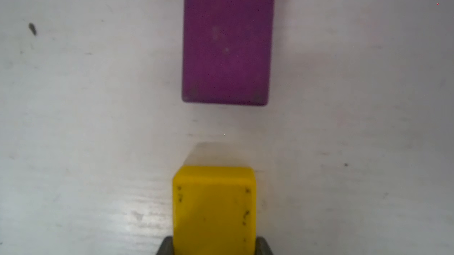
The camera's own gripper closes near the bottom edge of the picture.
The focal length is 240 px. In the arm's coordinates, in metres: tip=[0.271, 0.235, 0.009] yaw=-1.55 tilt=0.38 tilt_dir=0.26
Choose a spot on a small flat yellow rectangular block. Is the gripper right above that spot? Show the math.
Small flat yellow rectangular block: at (214, 205)
Going straight down, the gripper lands at: (213, 250)
Gap right in the image: about 0.001 m
Gap up in the image: about 0.024 m
Image right, in the arm's axes = (cos(yaw), sin(yaw)) = (cos(-1.55), sin(-1.55)) = (0.021, -1.000)
Image up, in the arm's axes = (-sin(yaw), cos(yaw)) = (1.000, 0.021)
Move = gap right * image right + gap up * image up = 0.001 * (0.021, -1.000) + 0.024 * (1.000, 0.021) = (0.024, 0.000) m
New position = tip + move = (0.271, 0.235) + (0.024, 0.000) = (0.295, 0.235) m
Length of the move = sqrt(0.024^2 + 0.000^2) = 0.024 m
Lined up (within 0.02 m)? 0.024 >= 0.02, so no
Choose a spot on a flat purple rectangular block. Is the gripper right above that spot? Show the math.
Flat purple rectangular block: at (227, 2)
Going straight down, the gripper lands at: (213, 250)
Gap right in the image: about 0.004 m
Gap up in the image: about 0.085 m
Image right, in the arm's axes = (cos(yaw), sin(yaw)) = (cos(-1.55), sin(-1.55)) = (0.021, -1.000)
Image up, in the arm's axes = (-sin(yaw), cos(yaw)) = (1.000, 0.021)
Move = gap right * image right + gap up * image up = 0.004 * (0.021, -1.000) + 0.085 * (1.000, 0.021) = (0.085, -0.002) m
New position = tip + move = (0.271, 0.235) + (0.085, -0.002) = (0.356, 0.233) m
Length of the move = sqrt(0.085^2 + (-0.002)^2) = 0.085 m
Lined up (within 0.02 m)? 0.085 >= 0.02, so no
